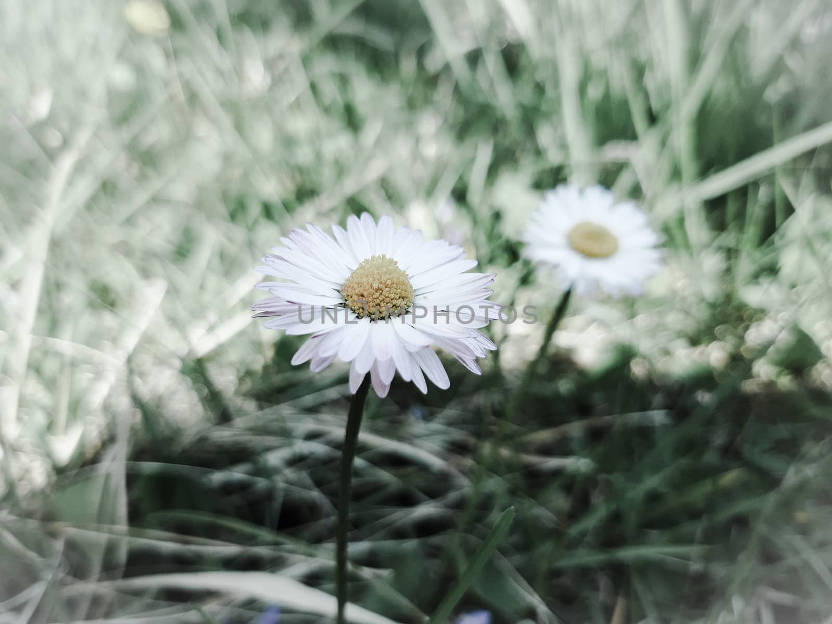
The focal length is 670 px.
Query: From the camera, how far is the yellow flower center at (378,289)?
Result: roughly 6.3cm
